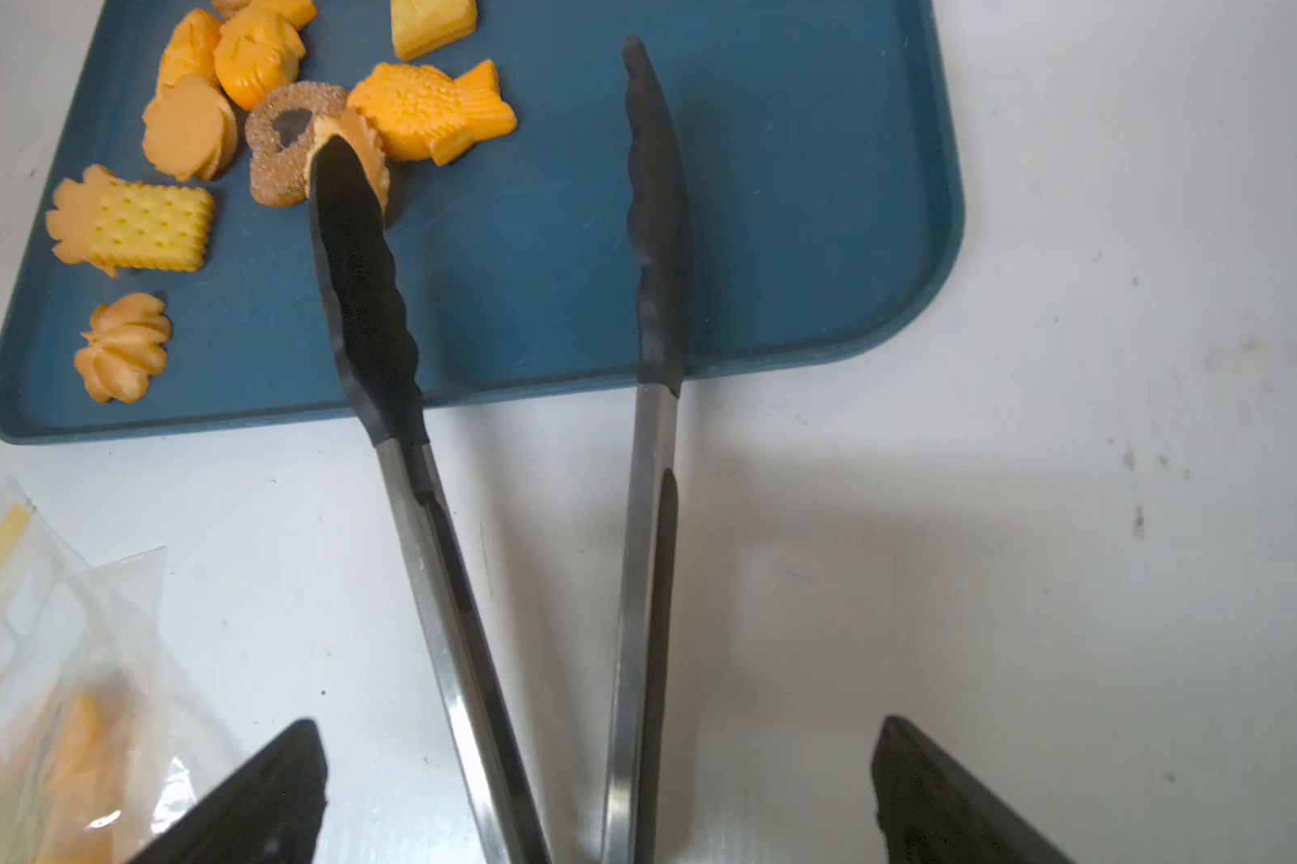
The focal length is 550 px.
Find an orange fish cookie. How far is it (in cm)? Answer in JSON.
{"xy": [434, 114], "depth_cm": 19.4}
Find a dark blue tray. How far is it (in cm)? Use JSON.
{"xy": [797, 56], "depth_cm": 17.1}
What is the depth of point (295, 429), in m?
0.200
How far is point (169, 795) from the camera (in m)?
0.178
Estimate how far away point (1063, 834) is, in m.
0.112
